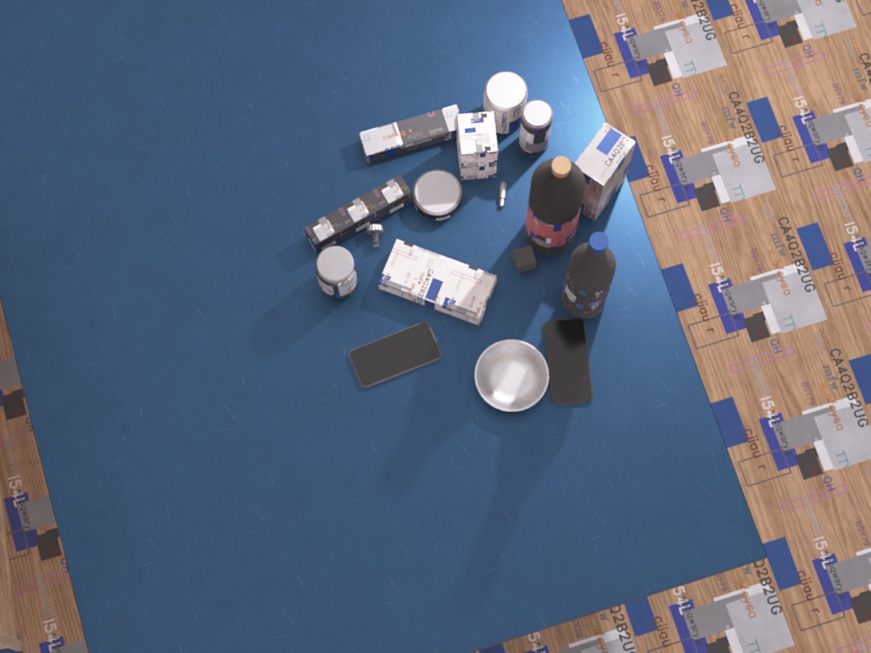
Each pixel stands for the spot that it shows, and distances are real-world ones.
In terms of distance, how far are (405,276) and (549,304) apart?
253mm

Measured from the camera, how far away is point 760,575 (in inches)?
131.32

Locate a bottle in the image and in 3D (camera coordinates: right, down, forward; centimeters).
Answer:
(589,277), at (24.6, -7.9, 263.7)

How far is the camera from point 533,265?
2.837 metres

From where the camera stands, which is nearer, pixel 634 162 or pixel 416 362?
pixel 416 362

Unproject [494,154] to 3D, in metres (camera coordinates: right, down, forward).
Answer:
(0.101, -0.292, 2.802)

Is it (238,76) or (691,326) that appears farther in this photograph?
(691,326)

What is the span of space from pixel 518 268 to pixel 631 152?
277mm

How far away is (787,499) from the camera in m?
3.378

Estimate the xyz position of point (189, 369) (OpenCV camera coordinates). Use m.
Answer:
(-0.420, 0.074, 2.812)

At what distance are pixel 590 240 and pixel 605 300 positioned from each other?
0.267 metres

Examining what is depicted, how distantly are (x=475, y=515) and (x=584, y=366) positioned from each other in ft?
1.039

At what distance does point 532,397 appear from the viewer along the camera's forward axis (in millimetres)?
2779

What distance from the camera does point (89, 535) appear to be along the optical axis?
2.734 meters

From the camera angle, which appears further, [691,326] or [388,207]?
[691,326]

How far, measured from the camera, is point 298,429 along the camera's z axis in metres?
2.781

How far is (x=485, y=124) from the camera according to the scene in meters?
2.801

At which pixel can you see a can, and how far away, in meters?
[437, 194], 2.859 meters

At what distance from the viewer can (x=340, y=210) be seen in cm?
284.1
